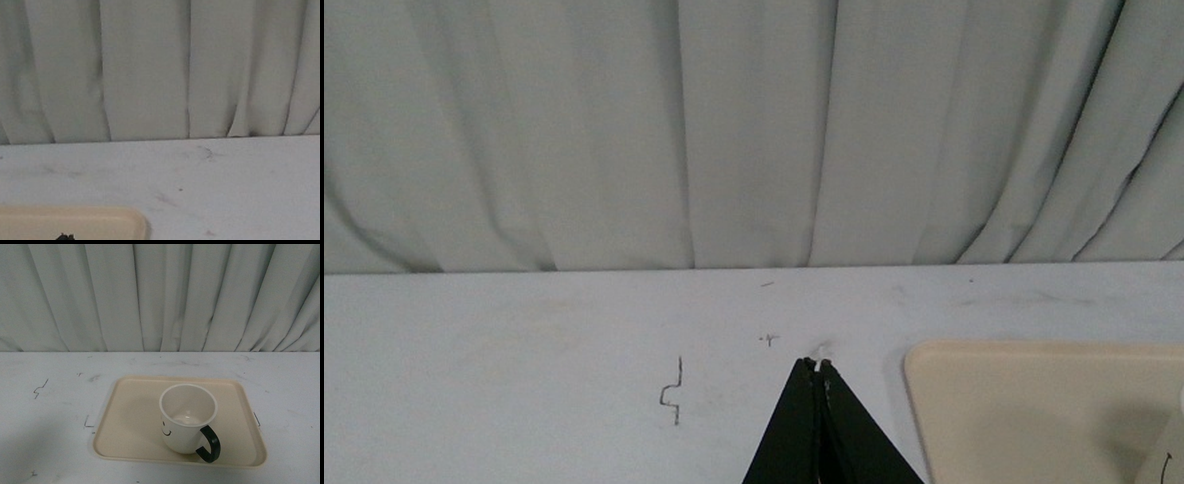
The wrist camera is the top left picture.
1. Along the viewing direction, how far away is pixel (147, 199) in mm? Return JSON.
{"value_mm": 520}
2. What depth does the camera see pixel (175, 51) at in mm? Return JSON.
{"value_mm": 520}
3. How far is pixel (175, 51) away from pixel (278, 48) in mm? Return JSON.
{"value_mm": 113}
